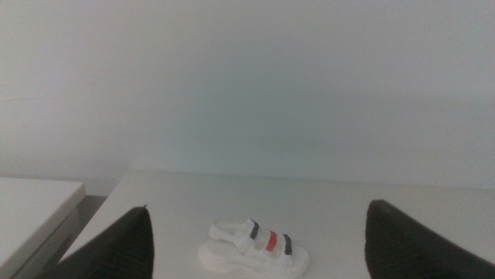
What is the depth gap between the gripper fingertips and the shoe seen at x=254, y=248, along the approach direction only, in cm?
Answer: 23.1 cm
